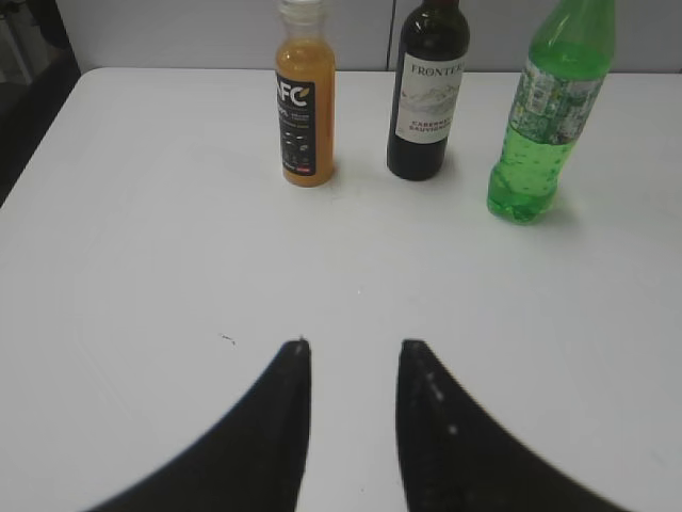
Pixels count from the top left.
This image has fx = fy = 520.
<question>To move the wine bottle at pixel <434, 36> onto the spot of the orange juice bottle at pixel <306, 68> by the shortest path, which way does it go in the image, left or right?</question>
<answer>Left.</answer>
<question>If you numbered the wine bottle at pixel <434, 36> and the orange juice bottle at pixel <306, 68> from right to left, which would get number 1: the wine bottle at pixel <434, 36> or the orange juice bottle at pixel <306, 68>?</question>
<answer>The wine bottle.</answer>
